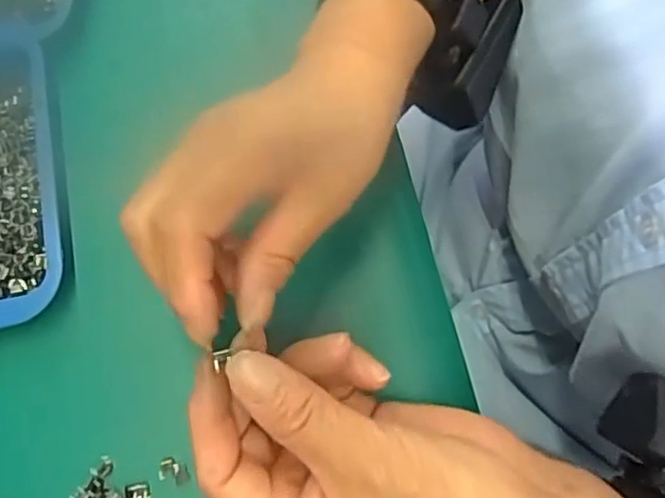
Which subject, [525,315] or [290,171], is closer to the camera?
[290,171]

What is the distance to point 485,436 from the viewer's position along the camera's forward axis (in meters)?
0.25

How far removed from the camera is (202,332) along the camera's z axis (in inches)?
8.58

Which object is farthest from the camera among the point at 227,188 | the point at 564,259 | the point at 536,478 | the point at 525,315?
the point at 525,315

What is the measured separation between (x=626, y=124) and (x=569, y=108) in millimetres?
29

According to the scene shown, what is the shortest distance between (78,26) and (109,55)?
0.088ft

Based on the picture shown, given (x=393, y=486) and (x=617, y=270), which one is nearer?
(x=393, y=486)

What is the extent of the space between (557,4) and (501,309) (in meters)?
0.20

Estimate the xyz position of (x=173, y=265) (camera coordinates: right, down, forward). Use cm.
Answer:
(-5.4, 0.5, 20.8)

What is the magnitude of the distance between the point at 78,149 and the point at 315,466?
0.27 metres

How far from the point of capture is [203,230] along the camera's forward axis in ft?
0.67

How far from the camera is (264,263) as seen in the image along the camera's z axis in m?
0.23

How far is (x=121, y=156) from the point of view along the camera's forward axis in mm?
409

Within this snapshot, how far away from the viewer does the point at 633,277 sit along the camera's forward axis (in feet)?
0.84

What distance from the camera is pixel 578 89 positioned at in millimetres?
275

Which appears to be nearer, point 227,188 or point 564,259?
point 227,188

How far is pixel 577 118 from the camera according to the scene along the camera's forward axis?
11.06 inches

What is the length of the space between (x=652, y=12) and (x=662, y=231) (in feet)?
0.26

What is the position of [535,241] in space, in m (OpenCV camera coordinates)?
(0.102, -0.007, 0.344)

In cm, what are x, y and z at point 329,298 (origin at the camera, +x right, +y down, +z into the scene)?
(-0.4, 2.4, 33.8)

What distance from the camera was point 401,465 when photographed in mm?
220

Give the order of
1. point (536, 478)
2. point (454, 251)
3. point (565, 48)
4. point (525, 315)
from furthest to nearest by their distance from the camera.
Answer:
point (454, 251) > point (525, 315) > point (565, 48) > point (536, 478)

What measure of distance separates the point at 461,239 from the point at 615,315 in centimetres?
19.1
